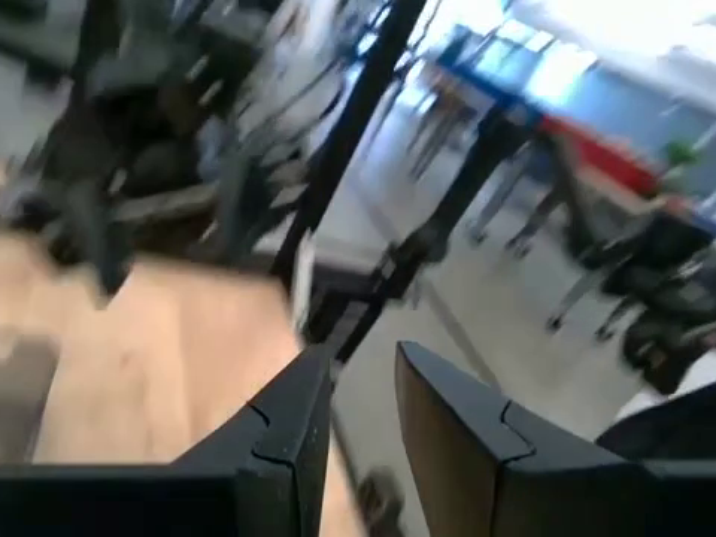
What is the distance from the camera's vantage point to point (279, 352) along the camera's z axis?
703 millimetres

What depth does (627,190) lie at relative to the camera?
10.989 feet

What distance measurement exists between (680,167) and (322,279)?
3.422 m

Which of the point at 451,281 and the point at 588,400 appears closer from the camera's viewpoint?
the point at 588,400

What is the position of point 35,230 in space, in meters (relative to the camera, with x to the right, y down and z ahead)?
(-0.199, -0.023, 0.279)

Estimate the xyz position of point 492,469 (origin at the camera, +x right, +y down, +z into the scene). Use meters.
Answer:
(0.017, 0.025, 0.062)

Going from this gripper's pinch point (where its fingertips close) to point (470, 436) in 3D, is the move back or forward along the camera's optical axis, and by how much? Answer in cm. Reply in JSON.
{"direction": "back", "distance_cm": 4.2}

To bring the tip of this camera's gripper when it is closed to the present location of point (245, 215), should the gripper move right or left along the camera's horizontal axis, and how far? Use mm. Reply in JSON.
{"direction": "left", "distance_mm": 63}

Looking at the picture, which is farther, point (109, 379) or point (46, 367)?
point (109, 379)

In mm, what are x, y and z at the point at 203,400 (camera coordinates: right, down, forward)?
(-186, 159, 564)

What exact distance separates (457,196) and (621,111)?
4.676 meters

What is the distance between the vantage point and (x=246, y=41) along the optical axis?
1.068 feet

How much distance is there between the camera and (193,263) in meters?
0.775

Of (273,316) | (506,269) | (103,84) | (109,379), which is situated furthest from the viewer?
(506,269)

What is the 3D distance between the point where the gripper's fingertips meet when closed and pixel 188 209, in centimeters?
22.1

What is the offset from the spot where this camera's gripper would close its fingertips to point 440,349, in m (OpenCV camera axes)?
(0.439, 0.419, 2.542)

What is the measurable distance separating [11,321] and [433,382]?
0.599 meters

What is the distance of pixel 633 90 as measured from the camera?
187.30 inches

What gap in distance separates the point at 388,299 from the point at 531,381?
2148 millimetres

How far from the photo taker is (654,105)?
4735 millimetres

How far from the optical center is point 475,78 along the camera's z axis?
190.20 inches

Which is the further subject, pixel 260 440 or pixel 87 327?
pixel 87 327

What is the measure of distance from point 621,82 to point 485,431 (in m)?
5.584

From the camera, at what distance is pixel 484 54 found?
482.5cm

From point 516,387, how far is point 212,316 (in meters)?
2.345

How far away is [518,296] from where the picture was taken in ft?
12.553

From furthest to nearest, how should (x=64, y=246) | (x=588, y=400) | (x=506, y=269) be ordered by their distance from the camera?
(x=506, y=269) > (x=588, y=400) > (x=64, y=246)
